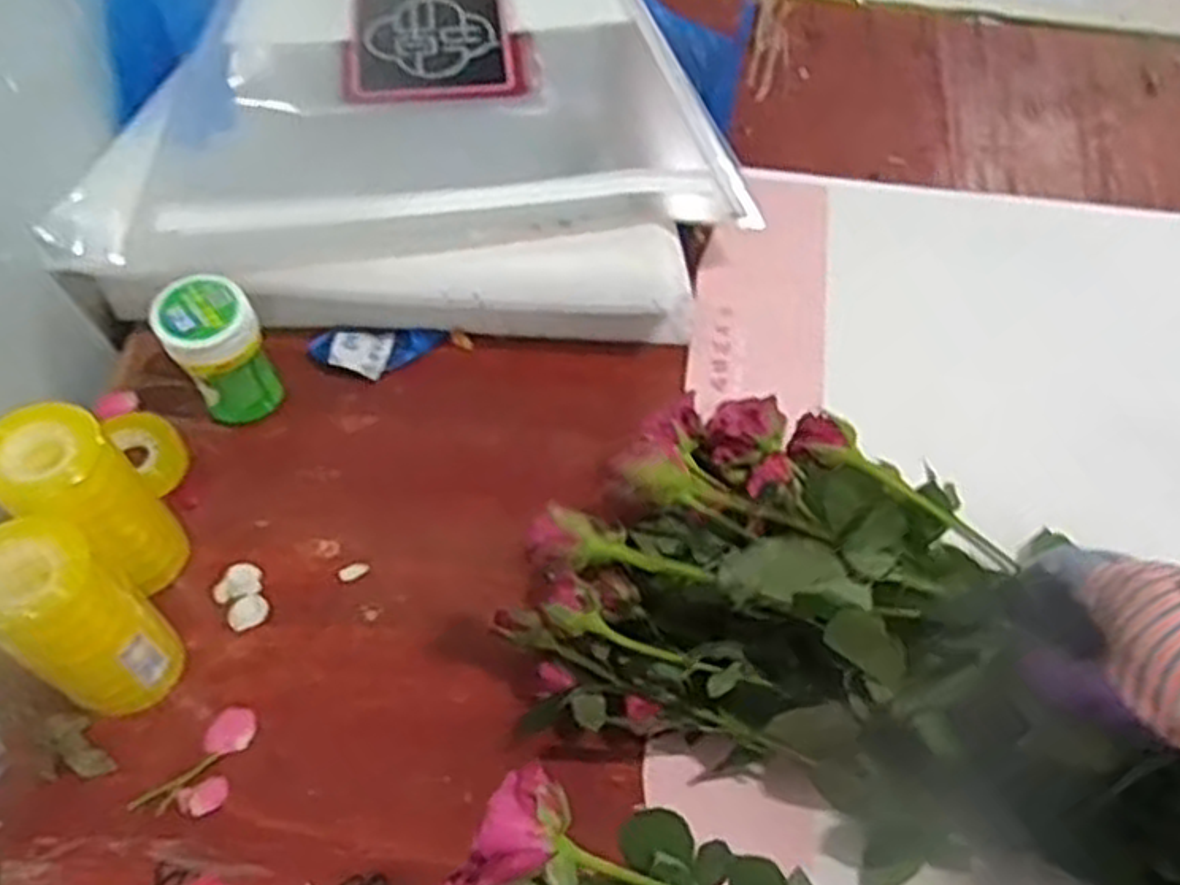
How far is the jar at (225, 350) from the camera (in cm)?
64.9
